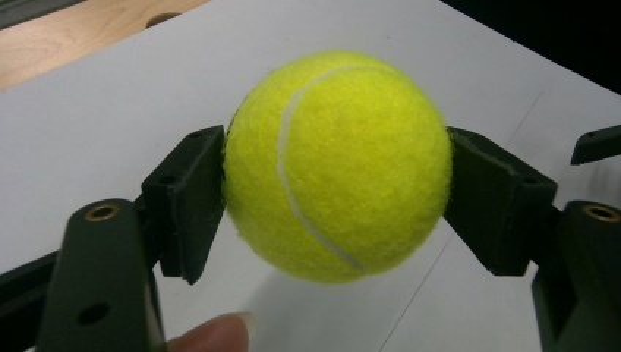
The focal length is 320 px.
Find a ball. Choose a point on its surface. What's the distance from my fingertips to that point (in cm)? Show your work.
Where the fingertips would meet: at (324, 162), depth: about 10.8 cm
Ball: at (337, 166), depth: about 8.0 cm
Forward = object depth - fingertip depth = 8.0 - 10.8 = -2.8 cm
Right of the fingertips: about 0.2 cm
Down from the fingertips: about 0.2 cm
Total distance = sqrt(forward^2 + right^2 + down^2) = sqrt((-2.8)^2 + 0.2^2 + 0.2^2) = 2.8 cm
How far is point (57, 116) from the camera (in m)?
0.222
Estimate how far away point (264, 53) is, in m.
0.285
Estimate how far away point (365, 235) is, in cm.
8.2
